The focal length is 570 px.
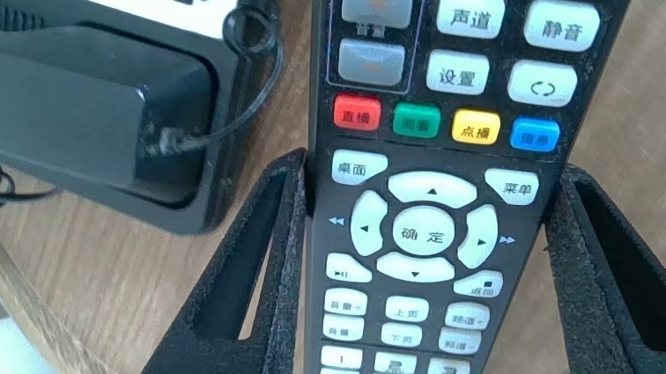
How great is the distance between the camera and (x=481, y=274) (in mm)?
121

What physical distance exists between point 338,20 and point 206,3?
10.6 centimetres

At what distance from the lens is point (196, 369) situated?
0.248 ft

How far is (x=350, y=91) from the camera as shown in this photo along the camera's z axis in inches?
4.14

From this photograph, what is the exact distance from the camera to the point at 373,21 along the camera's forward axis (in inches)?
3.86

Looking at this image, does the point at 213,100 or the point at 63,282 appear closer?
the point at 213,100

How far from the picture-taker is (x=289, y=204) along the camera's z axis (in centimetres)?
10.6

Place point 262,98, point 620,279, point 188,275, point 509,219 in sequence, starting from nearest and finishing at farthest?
point 620,279 → point 509,219 → point 262,98 → point 188,275

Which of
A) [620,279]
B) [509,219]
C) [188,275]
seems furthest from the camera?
[188,275]

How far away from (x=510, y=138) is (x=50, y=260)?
0.878 ft

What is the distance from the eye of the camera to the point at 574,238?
9.7 cm

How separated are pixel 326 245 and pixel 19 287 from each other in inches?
9.77

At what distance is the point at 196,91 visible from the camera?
0.622ft

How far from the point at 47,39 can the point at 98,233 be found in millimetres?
117

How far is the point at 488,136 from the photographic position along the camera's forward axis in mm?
105

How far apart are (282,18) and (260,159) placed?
5.4 centimetres

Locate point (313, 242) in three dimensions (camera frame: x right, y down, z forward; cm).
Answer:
(-0.4, 1.2, 12.5)

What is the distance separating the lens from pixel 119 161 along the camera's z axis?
0.177m

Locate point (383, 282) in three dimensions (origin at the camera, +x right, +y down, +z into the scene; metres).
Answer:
(0.012, 0.021, 0.127)

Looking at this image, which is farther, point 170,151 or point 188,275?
point 188,275

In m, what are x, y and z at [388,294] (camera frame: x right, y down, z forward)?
(0.013, 0.024, 0.128)
